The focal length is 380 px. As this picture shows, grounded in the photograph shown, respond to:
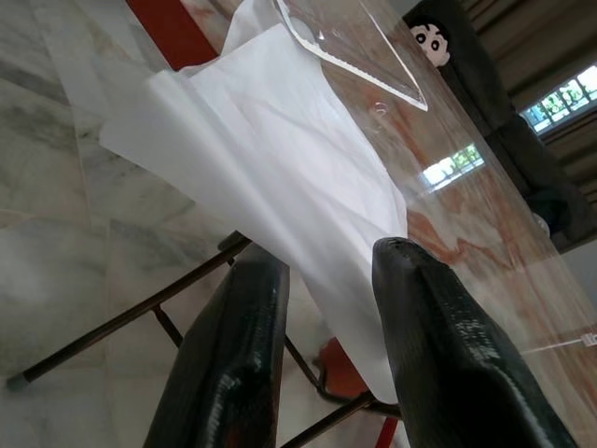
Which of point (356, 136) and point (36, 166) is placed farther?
point (36, 166)

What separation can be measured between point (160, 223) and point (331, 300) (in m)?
0.905

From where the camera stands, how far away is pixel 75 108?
2.993 ft

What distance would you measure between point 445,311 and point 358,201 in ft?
0.274

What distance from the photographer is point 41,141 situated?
32.37 inches

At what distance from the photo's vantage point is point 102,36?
1095 mm

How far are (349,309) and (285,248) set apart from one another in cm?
2.4

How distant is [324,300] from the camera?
0.316ft

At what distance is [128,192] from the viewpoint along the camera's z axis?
90.8 cm

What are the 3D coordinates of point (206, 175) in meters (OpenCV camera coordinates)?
(-0.020, -0.009, 0.081)

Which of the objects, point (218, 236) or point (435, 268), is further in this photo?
point (218, 236)

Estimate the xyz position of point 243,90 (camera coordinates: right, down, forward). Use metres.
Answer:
(-0.018, -0.042, 0.121)

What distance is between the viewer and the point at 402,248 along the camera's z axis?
0.084 m

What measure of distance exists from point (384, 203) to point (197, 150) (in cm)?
10.1

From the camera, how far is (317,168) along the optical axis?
12.9cm

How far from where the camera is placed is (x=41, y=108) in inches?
33.61

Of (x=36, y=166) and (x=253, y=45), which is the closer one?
(x=253, y=45)

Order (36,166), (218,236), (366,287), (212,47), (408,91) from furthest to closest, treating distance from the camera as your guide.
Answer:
(218,236) → (36,166) → (408,91) → (212,47) → (366,287)

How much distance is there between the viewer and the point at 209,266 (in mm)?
702

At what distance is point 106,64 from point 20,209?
0.514m

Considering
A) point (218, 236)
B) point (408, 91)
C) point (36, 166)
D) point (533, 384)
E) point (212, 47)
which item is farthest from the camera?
point (218, 236)

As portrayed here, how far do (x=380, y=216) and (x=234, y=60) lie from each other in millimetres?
79

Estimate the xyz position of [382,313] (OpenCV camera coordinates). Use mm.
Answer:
(18, 20, 82)
